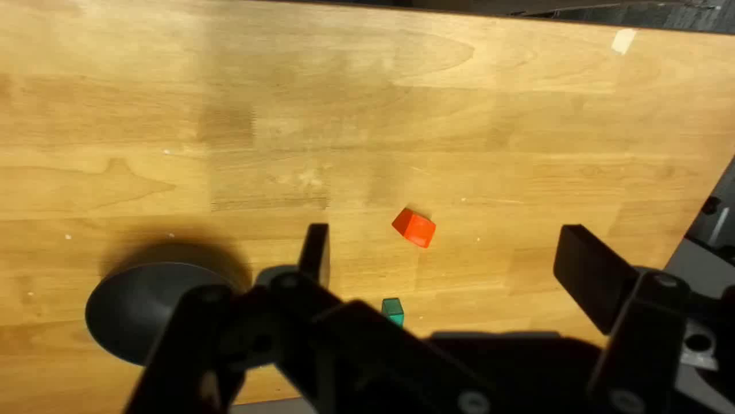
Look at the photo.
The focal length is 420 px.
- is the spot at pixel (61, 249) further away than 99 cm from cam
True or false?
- false
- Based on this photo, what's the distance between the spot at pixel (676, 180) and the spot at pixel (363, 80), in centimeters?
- approx 47.9 cm
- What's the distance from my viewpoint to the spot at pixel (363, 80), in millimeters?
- It's 430 mm away.
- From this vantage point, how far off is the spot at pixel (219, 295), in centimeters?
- Close to 10.5 cm.
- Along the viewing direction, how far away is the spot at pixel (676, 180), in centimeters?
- Its depth is about 59.7 cm.
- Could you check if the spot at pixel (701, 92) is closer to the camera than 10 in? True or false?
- false
